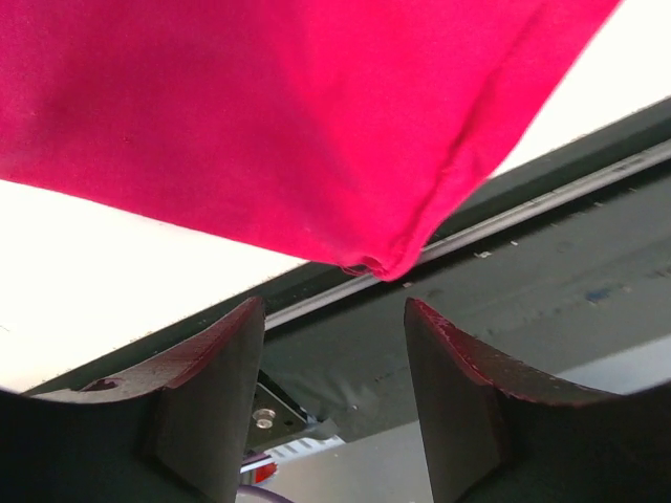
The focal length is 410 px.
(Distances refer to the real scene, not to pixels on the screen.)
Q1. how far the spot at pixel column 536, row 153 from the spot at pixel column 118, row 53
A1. 15.8 centimetres

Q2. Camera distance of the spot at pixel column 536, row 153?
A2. 16.9 centimetres

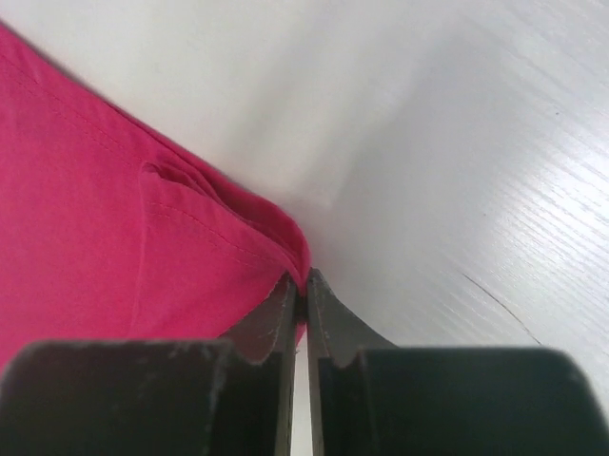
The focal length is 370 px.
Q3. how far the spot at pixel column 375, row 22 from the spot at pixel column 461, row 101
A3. 3.8 centimetres

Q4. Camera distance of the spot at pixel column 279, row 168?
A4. 15.1 centimetres

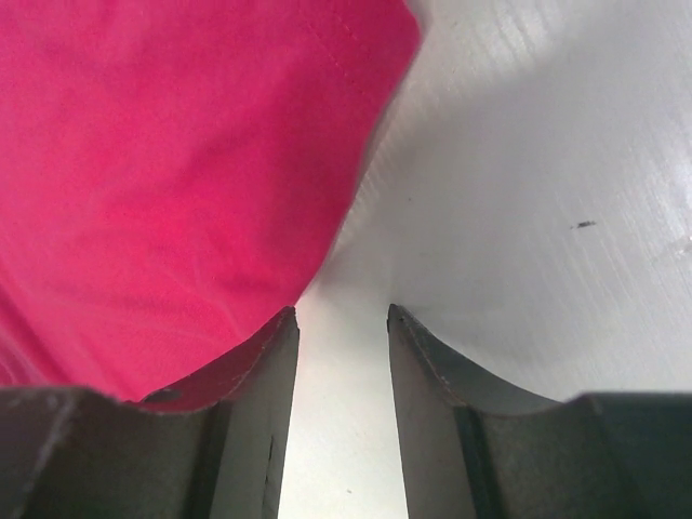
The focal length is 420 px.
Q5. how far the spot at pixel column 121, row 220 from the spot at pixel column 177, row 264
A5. 3.7 centimetres

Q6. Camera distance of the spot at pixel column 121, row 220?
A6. 19.9 centimetres

